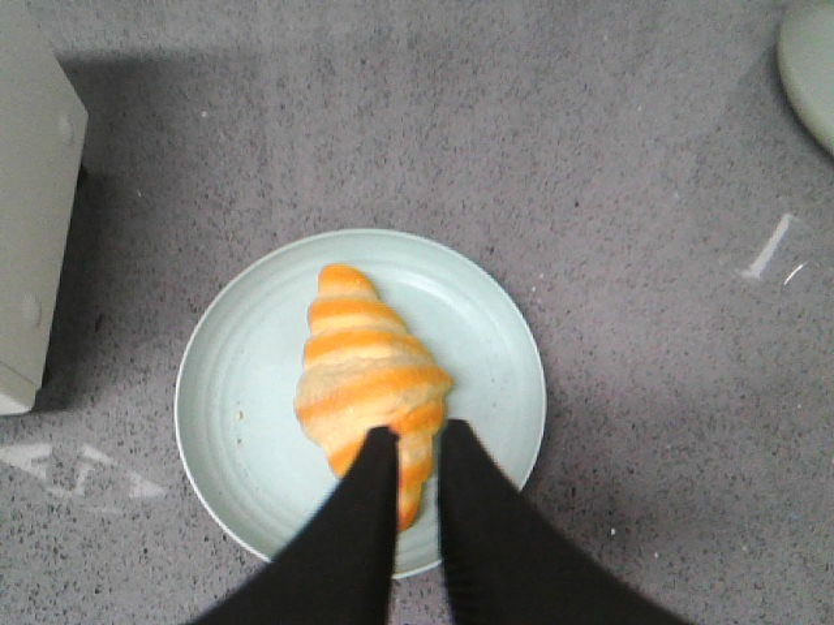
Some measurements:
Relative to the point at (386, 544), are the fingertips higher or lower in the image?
higher
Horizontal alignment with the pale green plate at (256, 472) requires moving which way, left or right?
left
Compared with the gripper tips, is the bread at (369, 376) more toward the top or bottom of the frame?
top
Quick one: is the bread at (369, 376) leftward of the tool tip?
yes
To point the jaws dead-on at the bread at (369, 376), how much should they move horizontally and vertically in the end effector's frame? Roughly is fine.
2 cm left, 8 cm down
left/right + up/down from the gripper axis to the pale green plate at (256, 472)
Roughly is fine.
9 cm left, 14 cm down
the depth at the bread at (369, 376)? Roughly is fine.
33 cm
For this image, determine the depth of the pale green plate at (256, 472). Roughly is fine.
35 cm
